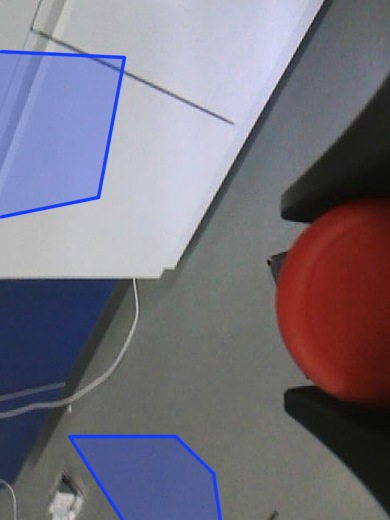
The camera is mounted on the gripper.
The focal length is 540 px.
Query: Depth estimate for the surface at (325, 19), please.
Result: 4.0 feet
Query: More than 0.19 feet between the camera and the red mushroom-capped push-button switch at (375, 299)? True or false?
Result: true
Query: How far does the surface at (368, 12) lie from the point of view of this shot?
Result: 3.8 feet
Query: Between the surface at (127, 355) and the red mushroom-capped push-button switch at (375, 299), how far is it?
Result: 4.7 feet
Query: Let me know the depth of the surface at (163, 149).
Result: 3.4 feet
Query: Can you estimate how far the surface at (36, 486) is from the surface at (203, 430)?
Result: 2.2 feet
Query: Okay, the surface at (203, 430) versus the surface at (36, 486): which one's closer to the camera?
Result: the surface at (203, 430)
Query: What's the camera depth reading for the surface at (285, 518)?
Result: 3.9 feet
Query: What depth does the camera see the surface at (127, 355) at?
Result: 4.8 feet
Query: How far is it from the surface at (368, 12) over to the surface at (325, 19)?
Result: 0.3 feet
